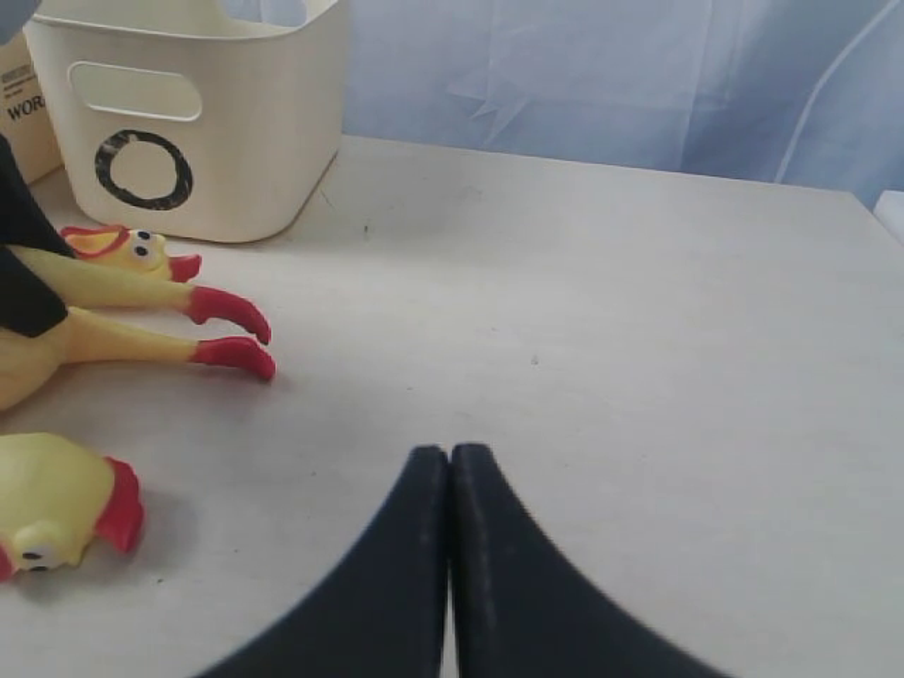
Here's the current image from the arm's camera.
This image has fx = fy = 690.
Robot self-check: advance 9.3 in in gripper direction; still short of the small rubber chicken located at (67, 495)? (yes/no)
no
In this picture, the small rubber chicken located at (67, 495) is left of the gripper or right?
left
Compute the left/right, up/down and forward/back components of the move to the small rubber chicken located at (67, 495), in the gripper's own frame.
left: 5.8 in, down: 3.6 in and forward: 5.2 in
